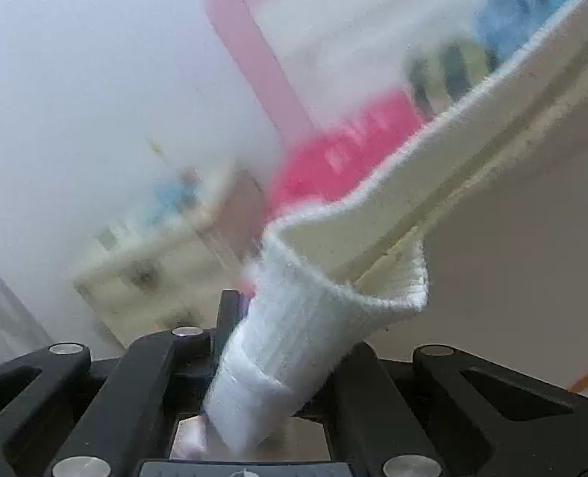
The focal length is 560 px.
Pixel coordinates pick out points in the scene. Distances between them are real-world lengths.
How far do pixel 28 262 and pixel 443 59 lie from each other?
4.268ft

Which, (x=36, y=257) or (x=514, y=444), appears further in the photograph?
(x=36, y=257)

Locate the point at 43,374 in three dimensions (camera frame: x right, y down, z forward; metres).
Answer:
(-0.042, 0.024, 0.086)

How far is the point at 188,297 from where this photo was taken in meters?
1.501

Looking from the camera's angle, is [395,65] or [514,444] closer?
[514,444]

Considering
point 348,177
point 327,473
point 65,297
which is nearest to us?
point 327,473

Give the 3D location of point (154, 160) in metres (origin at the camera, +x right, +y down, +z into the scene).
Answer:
(-0.427, -0.238, 1.680)

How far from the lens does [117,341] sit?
1.611m

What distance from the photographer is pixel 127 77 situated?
5.147 feet

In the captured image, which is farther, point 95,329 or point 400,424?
point 95,329

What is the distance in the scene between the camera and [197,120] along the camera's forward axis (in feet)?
5.273

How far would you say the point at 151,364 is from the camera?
0.305 ft

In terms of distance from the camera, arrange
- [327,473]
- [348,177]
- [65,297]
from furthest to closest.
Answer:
[65,297] → [348,177] → [327,473]

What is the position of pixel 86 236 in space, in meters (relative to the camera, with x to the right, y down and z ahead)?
(-0.676, 0.000, 1.748)

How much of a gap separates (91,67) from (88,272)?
620 millimetres

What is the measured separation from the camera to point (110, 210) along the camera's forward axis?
1773 millimetres

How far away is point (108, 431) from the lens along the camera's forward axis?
0.070m

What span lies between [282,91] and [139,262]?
0.617 m

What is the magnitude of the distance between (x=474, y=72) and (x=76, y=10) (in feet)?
3.755

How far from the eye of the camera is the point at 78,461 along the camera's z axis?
0.063 metres

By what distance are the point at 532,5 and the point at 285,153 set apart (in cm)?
81.7

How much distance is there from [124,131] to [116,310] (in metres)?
0.547

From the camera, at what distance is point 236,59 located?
1.517 m
